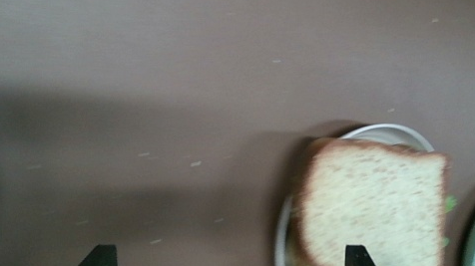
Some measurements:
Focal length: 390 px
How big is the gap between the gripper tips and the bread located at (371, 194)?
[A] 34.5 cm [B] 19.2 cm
[B]
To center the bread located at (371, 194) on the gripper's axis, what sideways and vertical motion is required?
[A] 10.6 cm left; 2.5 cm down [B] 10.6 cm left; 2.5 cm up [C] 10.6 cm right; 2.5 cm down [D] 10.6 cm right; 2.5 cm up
[C]
